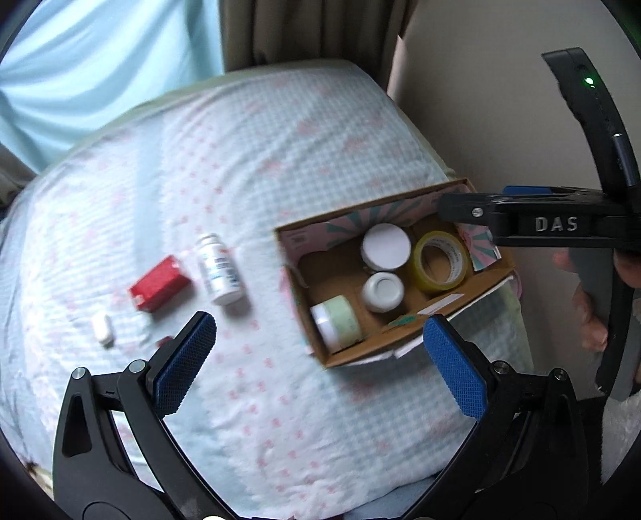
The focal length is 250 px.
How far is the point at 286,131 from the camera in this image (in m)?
0.47

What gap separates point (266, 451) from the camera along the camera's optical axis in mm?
262

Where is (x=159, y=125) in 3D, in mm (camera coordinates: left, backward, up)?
(406, -468, 303)

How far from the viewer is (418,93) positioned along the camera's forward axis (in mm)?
660

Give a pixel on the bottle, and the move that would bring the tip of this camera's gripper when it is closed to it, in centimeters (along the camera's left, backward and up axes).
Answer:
(219, 269), offset (14.2, -19.5, 0.1)

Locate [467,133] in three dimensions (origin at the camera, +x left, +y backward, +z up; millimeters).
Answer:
(-410, -549, 312)

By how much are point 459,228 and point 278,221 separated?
0.32 m

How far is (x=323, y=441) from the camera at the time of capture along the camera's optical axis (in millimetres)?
275

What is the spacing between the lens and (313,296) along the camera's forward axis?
0.36 m

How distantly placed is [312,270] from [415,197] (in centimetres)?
18.6

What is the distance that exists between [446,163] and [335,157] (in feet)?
1.45

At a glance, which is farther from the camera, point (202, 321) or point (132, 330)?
point (132, 330)

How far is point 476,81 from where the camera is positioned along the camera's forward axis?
431 millimetres

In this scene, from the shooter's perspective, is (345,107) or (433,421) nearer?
(433,421)

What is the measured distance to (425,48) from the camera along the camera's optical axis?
51.7 centimetres

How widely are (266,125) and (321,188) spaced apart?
20.5 cm

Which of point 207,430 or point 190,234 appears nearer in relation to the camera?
point 207,430

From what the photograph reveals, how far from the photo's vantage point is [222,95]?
1.664ft
